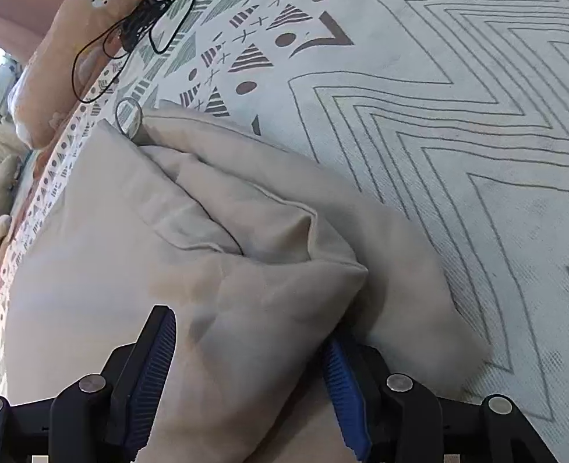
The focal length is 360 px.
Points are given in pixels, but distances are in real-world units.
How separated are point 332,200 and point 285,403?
7.9 centimetres

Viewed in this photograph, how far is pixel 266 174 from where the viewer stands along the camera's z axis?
6.46 inches

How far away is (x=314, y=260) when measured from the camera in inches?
4.77

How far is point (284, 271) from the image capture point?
121 millimetres

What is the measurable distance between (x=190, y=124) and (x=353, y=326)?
151mm

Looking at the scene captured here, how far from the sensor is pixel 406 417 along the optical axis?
7.0 cm

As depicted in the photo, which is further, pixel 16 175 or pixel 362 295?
pixel 16 175

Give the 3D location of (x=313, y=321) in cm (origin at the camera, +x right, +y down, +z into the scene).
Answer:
(0.9, 2.8, 11.3)

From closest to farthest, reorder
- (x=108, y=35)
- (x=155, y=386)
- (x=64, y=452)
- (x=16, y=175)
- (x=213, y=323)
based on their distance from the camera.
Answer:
1. (x=64, y=452)
2. (x=155, y=386)
3. (x=213, y=323)
4. (x=108, y=35)
5. (x=16, y=175)

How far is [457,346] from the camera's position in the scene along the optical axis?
0.353ft

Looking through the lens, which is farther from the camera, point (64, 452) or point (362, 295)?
point (362, 295)

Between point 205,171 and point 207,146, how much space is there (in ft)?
0.07

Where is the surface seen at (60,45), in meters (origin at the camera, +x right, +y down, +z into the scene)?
(-0.540, -0.461, 0.703)

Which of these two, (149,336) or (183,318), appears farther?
(183,318)

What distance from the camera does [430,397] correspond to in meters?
0.08

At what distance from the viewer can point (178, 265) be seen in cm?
15.2

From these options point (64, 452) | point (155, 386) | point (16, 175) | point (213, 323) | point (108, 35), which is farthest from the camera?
point (16, 175)

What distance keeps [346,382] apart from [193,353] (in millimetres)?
63

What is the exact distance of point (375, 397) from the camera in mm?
79

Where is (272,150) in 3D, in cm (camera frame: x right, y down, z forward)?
(-0.5, -3.7, 16.9)

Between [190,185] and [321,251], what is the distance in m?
0.09

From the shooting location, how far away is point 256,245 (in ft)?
0.46

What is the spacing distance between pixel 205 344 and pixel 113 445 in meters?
0.06
